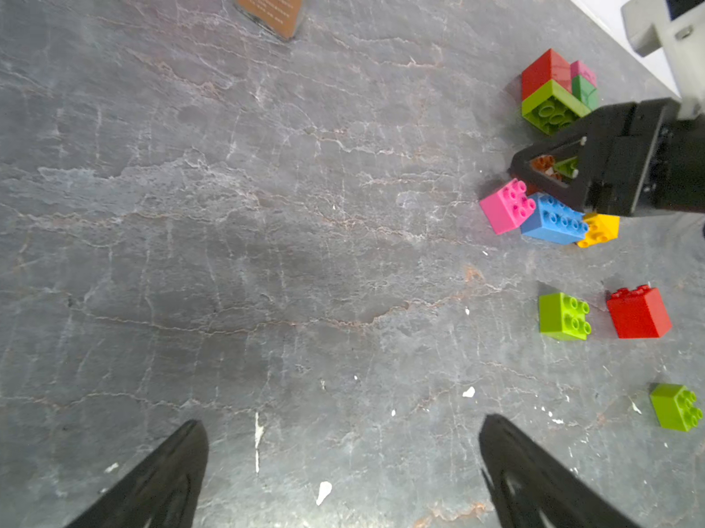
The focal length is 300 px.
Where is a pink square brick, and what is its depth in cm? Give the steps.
Pixel: (508, 206)
Endpoints: (489, 221), (526, 196)
Apparent span = sqrt((526 - 489)^2 + (221 - 196)^2) = 45 px
True span ≈ 3.6 cm
Depth = focal length * true span / apparent span = 300 * 3.6 / 45 = 24.0 cm
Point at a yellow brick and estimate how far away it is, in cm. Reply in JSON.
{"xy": [603, 232], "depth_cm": 28.5}
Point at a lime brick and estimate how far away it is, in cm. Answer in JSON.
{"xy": [671, 397], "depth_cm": 29.6}
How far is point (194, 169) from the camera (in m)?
0.164
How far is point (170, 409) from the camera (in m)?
0.138
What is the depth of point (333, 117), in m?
0.211
